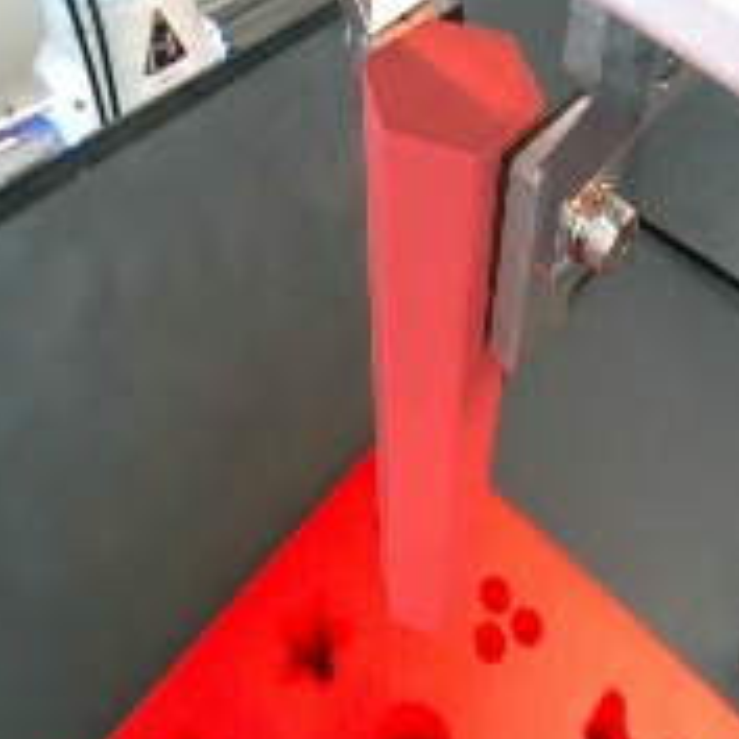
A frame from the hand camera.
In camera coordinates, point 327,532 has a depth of 0.358 meters.
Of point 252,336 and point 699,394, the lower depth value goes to point 252,336.
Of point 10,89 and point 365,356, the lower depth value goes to point 365,356.
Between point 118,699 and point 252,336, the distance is 0.160 meters.
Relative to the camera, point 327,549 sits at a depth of 0.352 meters.
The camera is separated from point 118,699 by 0.338 meters.
